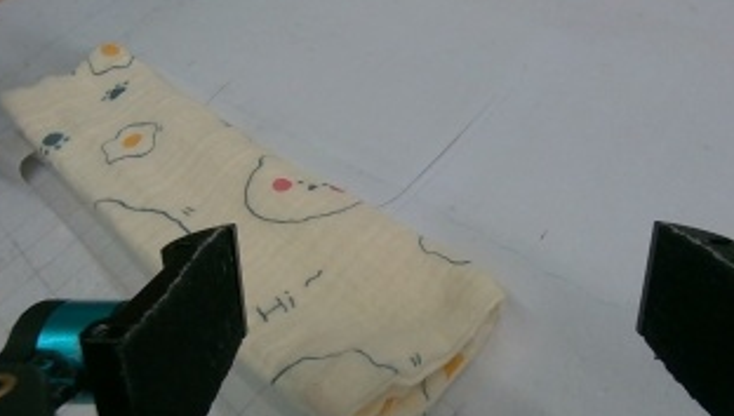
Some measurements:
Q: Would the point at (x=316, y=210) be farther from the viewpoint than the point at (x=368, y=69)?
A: No
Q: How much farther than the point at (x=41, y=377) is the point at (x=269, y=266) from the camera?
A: 126 millimetres
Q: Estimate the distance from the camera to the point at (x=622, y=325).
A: 161 millimetres
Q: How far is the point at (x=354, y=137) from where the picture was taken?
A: 248 millimetres
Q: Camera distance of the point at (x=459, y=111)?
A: 241 millimetres
